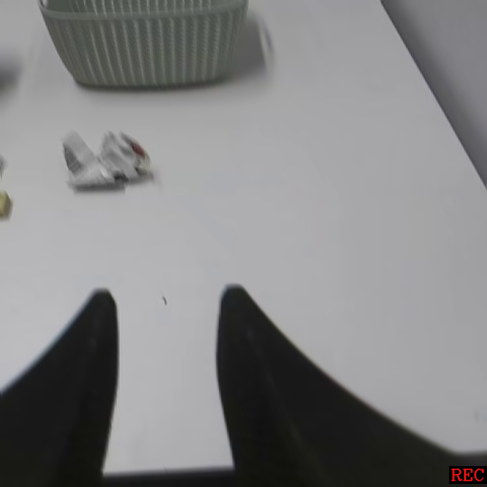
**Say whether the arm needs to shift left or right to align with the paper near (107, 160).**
left

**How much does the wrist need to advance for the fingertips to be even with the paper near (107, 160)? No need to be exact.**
13 inches

